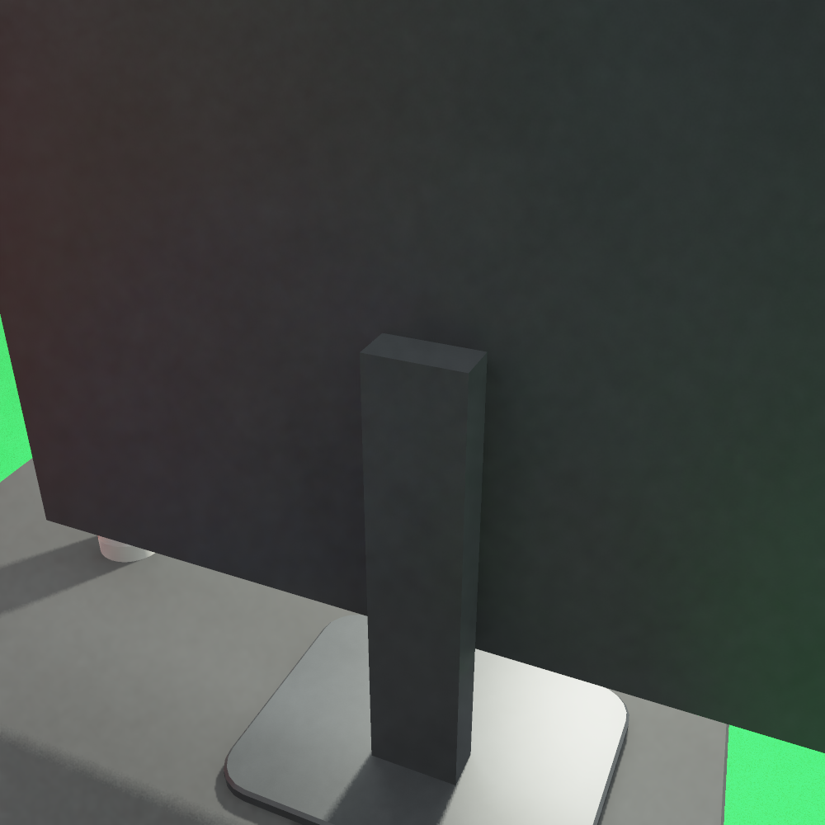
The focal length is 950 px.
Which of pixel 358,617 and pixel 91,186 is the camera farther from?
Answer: Pixel 358,617
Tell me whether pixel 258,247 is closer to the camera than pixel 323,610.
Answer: Yes
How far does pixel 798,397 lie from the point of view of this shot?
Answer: About 397 millimetres
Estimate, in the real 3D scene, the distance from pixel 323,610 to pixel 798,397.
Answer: About 415 millimetres
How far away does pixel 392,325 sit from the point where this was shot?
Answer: About 464 millimetres
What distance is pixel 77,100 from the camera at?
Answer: About 482 millimetres
